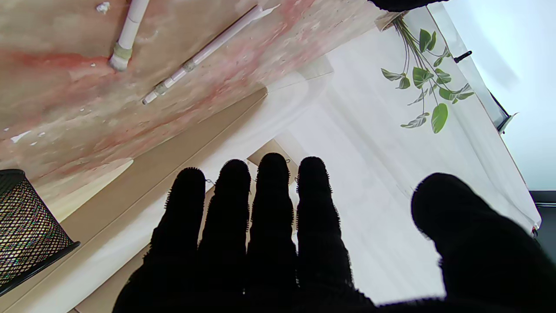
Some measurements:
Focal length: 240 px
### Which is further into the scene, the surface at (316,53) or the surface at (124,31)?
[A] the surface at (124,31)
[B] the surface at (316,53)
[B]

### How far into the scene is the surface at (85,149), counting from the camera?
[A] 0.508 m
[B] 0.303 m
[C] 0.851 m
[B]

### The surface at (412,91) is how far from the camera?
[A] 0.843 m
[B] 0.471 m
[A]

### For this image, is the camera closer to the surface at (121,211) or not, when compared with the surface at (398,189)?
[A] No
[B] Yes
[B]

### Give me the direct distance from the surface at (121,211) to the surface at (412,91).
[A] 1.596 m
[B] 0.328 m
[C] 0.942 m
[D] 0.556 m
[C]

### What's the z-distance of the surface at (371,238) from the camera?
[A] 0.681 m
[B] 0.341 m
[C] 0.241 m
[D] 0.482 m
[A]

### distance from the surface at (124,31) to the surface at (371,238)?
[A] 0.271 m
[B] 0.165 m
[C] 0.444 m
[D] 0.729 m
[D]

